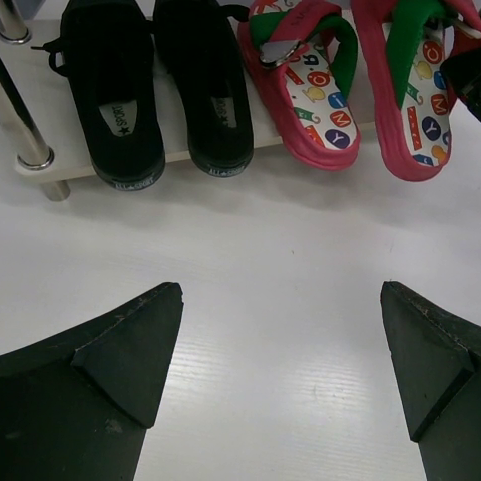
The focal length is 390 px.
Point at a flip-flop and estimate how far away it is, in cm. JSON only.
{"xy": [304, 87], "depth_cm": 43.2}
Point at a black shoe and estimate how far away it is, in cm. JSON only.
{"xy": [196, 44], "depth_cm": 40.5}
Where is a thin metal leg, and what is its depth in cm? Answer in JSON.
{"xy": [56, 190], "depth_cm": 40.3}
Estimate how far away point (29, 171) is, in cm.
35.5
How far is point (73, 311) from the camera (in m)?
0.38
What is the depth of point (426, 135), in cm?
39.7
